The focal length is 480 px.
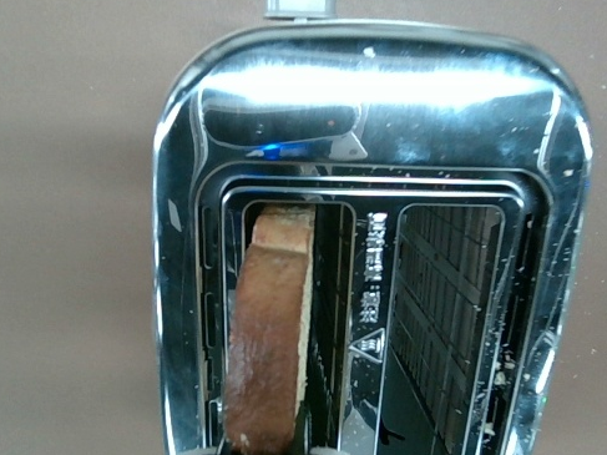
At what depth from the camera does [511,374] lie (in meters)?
0.182

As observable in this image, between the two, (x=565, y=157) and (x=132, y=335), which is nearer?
(x=565, y=157)

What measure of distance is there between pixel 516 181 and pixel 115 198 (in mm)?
265

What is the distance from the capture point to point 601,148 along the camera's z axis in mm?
350

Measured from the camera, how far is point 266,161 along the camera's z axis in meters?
0.150

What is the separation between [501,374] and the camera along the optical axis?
0.182 metres

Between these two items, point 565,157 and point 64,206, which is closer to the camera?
point 565,157

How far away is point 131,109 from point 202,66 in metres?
0.194

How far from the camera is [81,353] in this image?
0.364m

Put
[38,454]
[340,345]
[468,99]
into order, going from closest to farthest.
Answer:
[468,99] → [340,345] → [38,454]

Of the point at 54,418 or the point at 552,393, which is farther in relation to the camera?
the point at 552,393

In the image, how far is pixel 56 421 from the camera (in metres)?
0.379

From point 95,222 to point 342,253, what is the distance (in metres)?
0.233

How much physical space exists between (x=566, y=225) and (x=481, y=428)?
0.087m

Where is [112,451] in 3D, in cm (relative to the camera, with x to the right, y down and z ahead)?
(-15.8, 18.7, 39.1)

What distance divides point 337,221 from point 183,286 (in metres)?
0.056

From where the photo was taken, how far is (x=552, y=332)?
180 millimetres

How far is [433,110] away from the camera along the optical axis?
0.150 m

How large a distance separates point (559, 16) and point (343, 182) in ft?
0.856

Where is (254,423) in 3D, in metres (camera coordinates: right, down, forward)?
(-0.012, 0.050, 0.121)

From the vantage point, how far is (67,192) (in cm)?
33.0

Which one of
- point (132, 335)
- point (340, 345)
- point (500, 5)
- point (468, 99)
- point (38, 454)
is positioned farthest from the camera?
point (38, 454)

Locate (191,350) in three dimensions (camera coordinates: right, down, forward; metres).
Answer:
(-0.039, 0.043, 0.167)
